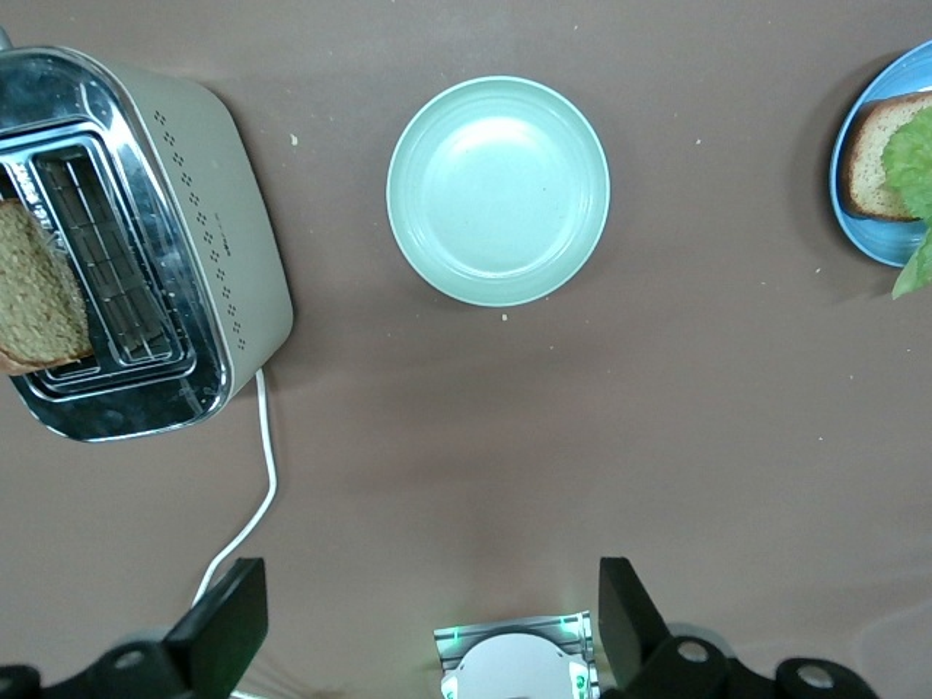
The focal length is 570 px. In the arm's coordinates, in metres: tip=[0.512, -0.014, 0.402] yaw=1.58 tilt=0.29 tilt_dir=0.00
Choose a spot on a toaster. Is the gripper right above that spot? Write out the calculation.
Toaster: pixel (124, 159)
Spot straight below the gripper: (460, 267)
Offset right in the image ≈ -0.197 m
Offset up in the image ≈ 0.109 m
Image right, in the arm's axes = (cos(yaw), sin(yaw)) = (cos(1.58), sin(1.58)) = (-0.009, 1.000)
Image up, in the arm's axes = (-sin(yaw), cos(yaw)) = (-1.000, -0.009)
Move = offset right × image right + offset up × image up = -0.197 × (-0.009, 1.000) + 0.109 × (-1.000, -0.009) = (-0.107, -0.198) m
Goal = tip + move = (0.512, -0.014) + (-0.107, -0.198) = (0.405, -0.212) m
Distance to move = √((-0.107)² + (-0.198)²) = 0.225 m
Lined up (within 0.02 m)? 0.225 ≥ 0.02, so no
